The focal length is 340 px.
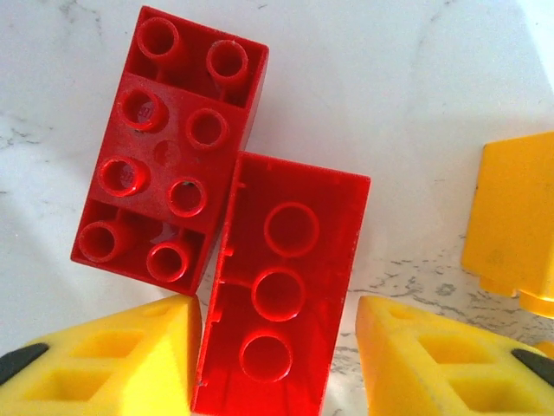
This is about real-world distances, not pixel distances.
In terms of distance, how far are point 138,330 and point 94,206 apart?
31 millimetres

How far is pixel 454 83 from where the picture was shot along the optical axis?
10.1cm

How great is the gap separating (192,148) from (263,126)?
3.0cm

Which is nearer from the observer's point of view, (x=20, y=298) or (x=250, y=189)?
(x=250, y=189)

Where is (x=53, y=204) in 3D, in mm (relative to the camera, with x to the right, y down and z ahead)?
(-66, 0, 100)

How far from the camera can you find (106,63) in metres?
0.098

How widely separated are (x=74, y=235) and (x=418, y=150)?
0.107 meters

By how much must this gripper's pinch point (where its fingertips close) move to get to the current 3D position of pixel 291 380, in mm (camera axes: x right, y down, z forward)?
(3, 12, -15)

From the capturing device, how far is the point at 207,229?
7.7 centimetres

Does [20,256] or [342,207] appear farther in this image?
[20,256]

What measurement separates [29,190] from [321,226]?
0.087 meters

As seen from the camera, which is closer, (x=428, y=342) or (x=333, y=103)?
(x=428, y=342)

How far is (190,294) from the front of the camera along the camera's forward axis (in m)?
0.082

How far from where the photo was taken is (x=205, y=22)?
0.098 meters

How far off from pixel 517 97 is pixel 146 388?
0.124 m

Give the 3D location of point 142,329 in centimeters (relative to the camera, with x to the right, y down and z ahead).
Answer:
(-2.8, 2.6, 7.1)

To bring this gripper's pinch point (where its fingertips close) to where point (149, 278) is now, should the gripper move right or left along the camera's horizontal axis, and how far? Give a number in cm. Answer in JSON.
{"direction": "left", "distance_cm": 3.1}

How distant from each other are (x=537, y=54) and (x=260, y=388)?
124mm

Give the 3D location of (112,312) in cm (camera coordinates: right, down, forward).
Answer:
(-5.0, 3.2, 10.2)

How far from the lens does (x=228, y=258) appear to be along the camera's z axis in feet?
0.254

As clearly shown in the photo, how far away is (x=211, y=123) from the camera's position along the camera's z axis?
7.8cm

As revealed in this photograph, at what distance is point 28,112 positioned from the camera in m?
0.098

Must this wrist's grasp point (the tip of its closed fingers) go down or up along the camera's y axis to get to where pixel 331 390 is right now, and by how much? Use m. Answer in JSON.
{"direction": "down", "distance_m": 0.028}

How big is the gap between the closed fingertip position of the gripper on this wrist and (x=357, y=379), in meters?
0.036

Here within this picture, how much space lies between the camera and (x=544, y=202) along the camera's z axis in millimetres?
77
